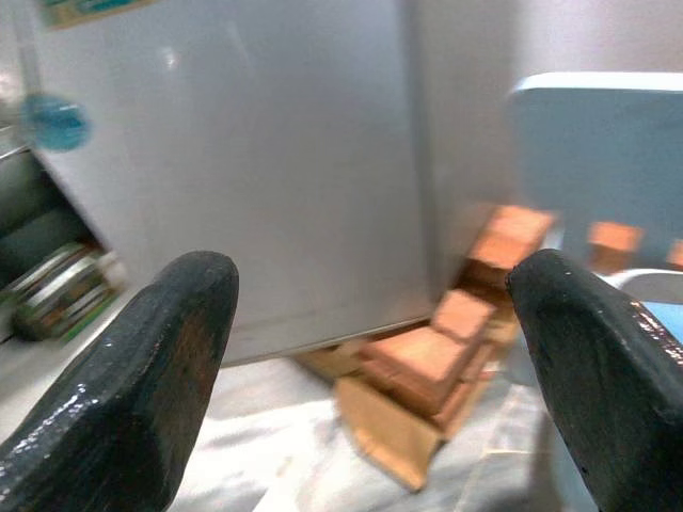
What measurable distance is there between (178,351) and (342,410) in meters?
0.860

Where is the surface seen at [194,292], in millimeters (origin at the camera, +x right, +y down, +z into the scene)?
(-26, 8, 77)

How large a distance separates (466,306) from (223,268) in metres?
0.794

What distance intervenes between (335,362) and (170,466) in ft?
3.151

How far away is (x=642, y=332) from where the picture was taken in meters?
0.064

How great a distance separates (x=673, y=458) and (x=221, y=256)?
0.084 m

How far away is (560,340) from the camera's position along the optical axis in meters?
0.080

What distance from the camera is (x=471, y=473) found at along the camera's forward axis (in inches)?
31.20

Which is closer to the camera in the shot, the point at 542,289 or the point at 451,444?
the point at 542,289

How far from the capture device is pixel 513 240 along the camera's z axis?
0.895 metres

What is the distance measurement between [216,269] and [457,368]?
0.773m

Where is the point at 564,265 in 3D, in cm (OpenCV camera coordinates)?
(4.5, 0.3, 8.5)

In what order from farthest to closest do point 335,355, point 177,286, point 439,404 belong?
point 335,355 > point 439,404 > point 177,286

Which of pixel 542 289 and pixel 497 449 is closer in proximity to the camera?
pixel 542 289

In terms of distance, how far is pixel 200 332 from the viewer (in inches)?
3.04

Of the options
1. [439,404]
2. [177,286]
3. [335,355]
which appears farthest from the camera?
[335,355]

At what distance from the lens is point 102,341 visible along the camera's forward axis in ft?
0.210

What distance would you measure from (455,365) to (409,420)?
5.44 inches

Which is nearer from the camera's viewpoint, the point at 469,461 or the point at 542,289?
the point at 542,289

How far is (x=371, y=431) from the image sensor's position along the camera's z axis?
828 millimetres

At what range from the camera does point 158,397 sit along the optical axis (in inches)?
2.52

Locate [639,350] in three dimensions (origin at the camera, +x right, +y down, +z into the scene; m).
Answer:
(0.044, 0.015, 0.062)

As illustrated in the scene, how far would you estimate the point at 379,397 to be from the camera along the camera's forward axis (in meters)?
0.852
